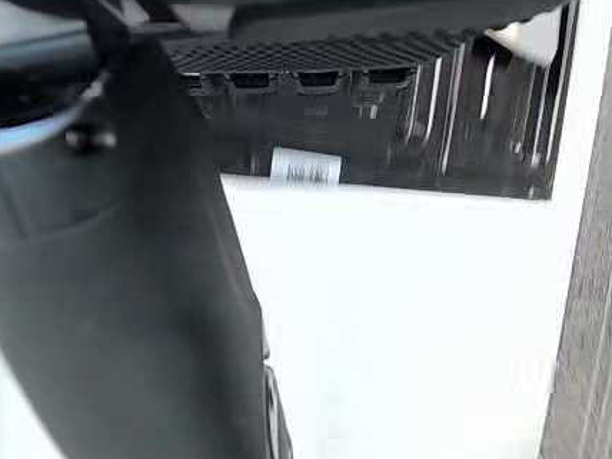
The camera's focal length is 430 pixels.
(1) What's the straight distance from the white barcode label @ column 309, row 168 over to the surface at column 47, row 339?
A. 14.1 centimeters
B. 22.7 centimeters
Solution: B.
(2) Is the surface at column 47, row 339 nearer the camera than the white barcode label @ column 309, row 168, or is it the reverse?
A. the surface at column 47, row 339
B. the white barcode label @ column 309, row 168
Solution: A.
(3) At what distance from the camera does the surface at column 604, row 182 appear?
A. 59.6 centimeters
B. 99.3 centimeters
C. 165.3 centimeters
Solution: A.
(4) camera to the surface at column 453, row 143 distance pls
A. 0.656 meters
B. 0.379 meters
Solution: B.
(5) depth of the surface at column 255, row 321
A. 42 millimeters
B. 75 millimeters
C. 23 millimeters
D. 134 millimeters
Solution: B.
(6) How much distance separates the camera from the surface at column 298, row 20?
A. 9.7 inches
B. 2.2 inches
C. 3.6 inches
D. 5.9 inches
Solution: B.
